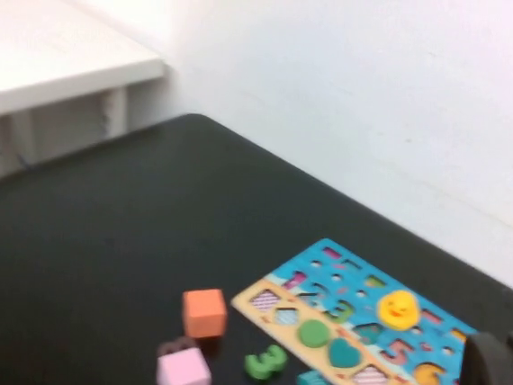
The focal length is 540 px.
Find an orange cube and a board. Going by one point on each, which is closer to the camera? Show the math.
Orange cube: at (203, 311), depth ≈ 56.6 cm
Board: at (309, 257), depth ≈ 70.9 cm
Comparison: 56.6 < 70.9
Closer to the camera: orange cube
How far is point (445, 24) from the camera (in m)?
0.66
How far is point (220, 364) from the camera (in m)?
0.56
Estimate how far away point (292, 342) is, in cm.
59.2
